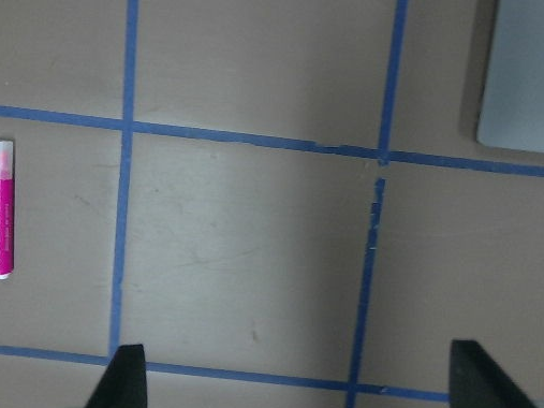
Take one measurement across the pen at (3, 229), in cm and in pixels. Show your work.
True size ≈ 13.3 cm
Edges: (3, 141), (3, 278)
Size in pixels = 278 - 141 = 137 px
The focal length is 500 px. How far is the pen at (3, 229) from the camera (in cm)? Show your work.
Depth = focal length * true size / size in pixels = 500 * 13.3 / 137 = 48.5 cm
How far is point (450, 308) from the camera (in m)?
0.493
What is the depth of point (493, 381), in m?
0.119
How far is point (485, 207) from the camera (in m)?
0.476
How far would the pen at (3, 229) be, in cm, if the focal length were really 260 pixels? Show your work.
Depth = focal length * true size / size in pixels = 260 * 13.3 / 137 = 25.2 cm
